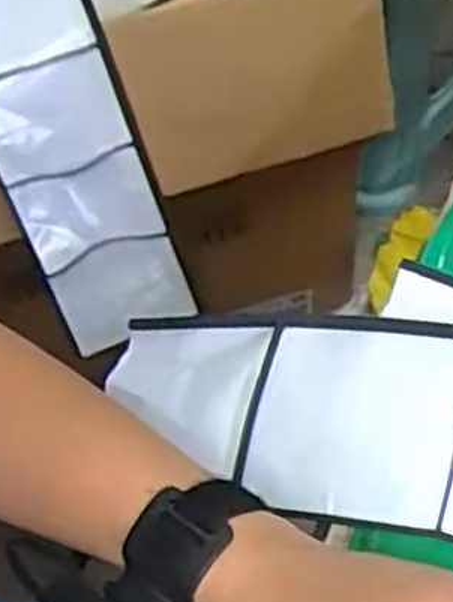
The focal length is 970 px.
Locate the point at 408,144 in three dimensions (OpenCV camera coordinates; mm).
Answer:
(219, -186, 1184)

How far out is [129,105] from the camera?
0.690 meters

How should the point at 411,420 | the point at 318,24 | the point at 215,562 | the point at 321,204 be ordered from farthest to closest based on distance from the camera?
the point at 321,204, the point at 318,24, the point at 411,420, the point at 215,562

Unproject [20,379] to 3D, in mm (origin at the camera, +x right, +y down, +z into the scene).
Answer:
(-83, 33, 408)

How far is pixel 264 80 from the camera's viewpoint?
0.712m

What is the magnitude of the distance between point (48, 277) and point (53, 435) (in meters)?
0.318

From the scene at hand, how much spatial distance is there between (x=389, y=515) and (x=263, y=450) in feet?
0.232

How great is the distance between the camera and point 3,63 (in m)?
0.668

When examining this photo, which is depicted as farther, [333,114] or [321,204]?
[321,204]

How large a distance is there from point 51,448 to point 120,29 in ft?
1.232

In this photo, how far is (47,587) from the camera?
0.409 metres

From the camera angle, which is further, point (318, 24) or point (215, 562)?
point (318, 24)

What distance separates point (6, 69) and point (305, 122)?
20.4 cm

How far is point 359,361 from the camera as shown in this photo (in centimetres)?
44.3

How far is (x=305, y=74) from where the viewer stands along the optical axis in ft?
2.332

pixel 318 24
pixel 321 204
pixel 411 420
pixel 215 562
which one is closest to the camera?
pixel 215 562

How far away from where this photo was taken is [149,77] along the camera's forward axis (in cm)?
70.2

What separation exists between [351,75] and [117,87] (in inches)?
6.46

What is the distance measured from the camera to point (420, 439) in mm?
410

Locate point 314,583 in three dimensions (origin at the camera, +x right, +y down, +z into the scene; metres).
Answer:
(0.031, 0.102, 0.341)

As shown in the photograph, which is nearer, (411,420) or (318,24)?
(411,420)

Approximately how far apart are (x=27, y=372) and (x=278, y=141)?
36.8cm

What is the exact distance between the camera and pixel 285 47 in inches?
27.72
